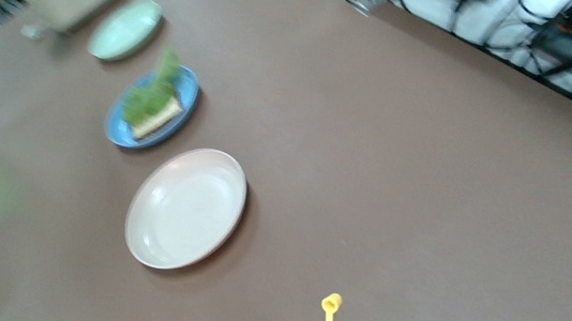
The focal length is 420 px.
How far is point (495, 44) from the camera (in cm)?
55.7
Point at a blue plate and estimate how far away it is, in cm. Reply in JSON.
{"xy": [118, 131], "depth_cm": 78.3}
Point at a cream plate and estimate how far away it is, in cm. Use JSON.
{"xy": [186, 209], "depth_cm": 61.8}
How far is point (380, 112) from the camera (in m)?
0.575
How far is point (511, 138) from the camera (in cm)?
47.7
